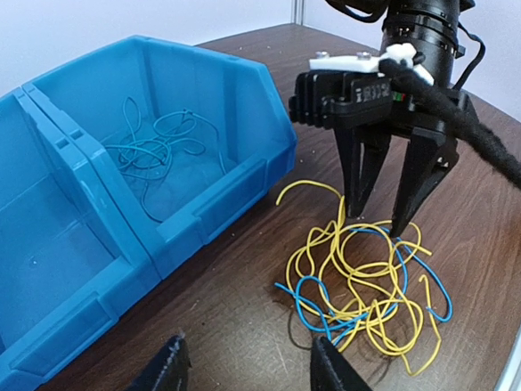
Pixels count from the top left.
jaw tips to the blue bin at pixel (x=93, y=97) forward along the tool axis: 0.260 m
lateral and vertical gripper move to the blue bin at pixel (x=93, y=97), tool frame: Left: 0.181 m / up: 0.065 m
